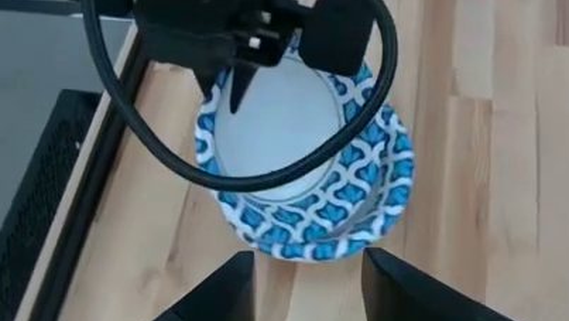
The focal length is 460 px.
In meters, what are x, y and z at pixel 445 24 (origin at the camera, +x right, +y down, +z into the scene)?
(0.190, -0.160, 0.560)

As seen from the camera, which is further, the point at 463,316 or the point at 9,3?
the point at 9,3

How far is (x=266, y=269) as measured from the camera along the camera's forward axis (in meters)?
0.44

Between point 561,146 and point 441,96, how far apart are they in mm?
128

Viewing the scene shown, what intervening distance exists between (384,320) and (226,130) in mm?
292

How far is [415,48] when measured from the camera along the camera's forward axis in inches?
21.59

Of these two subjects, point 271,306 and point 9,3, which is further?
point 9,3

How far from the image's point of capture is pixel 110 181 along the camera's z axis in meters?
0.50

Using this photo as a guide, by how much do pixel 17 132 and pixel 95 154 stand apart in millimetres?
1358

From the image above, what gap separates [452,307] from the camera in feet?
0.24

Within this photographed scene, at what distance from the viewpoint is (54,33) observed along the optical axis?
1.84 m

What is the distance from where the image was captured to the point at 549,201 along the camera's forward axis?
0.45 metres

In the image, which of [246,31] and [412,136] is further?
[412,136]

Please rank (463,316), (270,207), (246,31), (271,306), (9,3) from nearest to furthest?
(463,316) → (246,31) → (270,207) → (271,306) → (9,3)

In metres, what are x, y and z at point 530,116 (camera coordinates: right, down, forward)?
(0.258, -0.045, 0.495)

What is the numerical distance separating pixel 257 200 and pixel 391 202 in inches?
4.49

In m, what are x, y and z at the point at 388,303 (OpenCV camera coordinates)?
(0.020, 0.027, 0.087)

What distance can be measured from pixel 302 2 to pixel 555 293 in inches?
17.00

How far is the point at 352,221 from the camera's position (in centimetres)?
40.6

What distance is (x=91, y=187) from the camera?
1.607 ft

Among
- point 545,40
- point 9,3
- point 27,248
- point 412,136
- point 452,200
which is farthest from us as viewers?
point 9,3

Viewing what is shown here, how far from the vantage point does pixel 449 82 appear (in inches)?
20.58

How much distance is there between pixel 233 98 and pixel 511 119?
1.029ft
